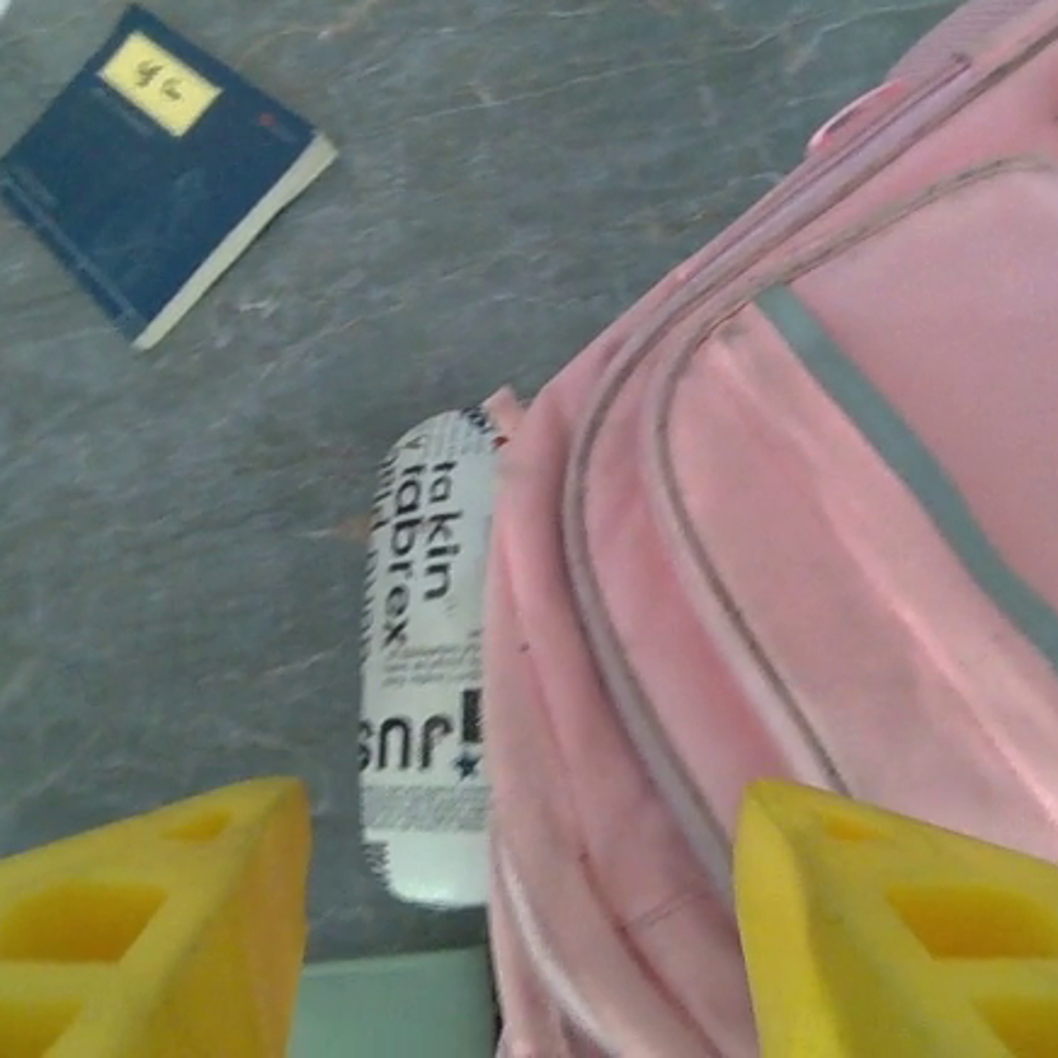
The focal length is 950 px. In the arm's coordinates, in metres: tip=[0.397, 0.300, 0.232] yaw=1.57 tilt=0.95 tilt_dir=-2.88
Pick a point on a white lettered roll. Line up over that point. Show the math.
White lettered roll: at (428, 670)
Spot straight below the gripper: (776, 884)
Error right in the picture ≈ -0.094 m
Error up in the picture ≈ 0.061 m
Picture right, in the arm's axes = (cos(yaw), sin(yaw)) = (cos(1.57), sin(1.57)) = (0.001, 1.000)
Picture up, in the arm's axes = (-sin(yaw), cos(yaw)) = (-1.000, 0.001)
Move = error right × picture right + error up × picture up = -0.094 × (0.001, 1.000) + 0.061 × (-1.000, 0.001) = (-0.061, -0.094) m
Goal = tip + move = (0.397, 0.300) + (-0.061, -0.094) = (0.336, 0.206) m
Distance to move = √((-0.061)² + (-0.094)²) = 0.112 m
Lined up to begin with (within 0.02 m)? 0.112 ≥ 0.02, so no
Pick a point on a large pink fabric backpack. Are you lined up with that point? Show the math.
Large pink fabric backpack: at (950, 503)
Spot straight below the gripper: (776, 884)
Error right in the picture ≈ 0.056 m
Error up in the picture ≈ 0.072 m
Picture right, in the arm's axes = (cos(yaw), sin(yaw)) = (cos(1.57), sin(1.57)) = (0.001, 1.000)
Picture up, in the arm's axes = (-sin(yaw), cos(yaw)) = (-1.000, 0.001)
Move = error right × picture right + error up × picture up = 0.056 × (0.001, 1.000) + 0.072 × (-1.000, 0.001) = (-0.072, 0.056) m
Goal = tip + move = (0.397, 0.300) + (-0.072, 0.056) = (0.325, 0.356) m
Distance to move = √((-0.072)² + 0.056²) = 0.091 m
Lined up (within 0.02 m)? 0.091 ≥ 0.02, so no
